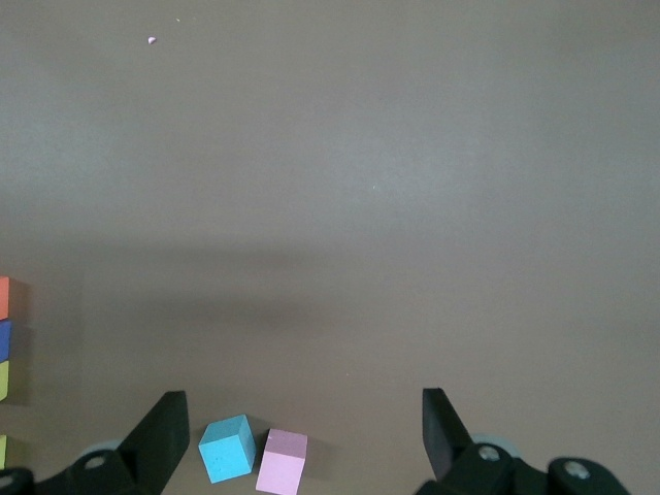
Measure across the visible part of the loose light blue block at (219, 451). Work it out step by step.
True size ≈ 7.5 cm
Edge pixels: (201, 456), (253, 442)
Size in pixels = √((253 - 201)² + (456 - 442)²) = 54 px
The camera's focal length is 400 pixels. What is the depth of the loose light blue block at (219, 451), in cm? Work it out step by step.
Depth = focal length · true size / size in pixels = 400 · 7.5 / 54 = 55.6 cm
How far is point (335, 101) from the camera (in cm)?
55.8
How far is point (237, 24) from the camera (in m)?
0.546
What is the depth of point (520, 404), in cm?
61.0
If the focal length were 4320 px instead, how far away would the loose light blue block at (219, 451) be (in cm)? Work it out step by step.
Depth = focal length · true size / size in pixels = 4320 · 7.5 / 54 = 600.0 cm
